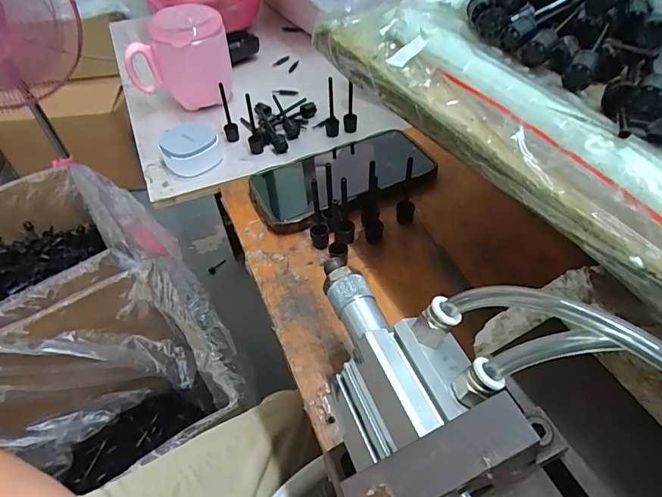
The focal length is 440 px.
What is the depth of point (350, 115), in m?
0.463
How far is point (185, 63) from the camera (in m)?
0.463
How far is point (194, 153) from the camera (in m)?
0.433
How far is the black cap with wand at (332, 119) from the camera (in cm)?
46.0
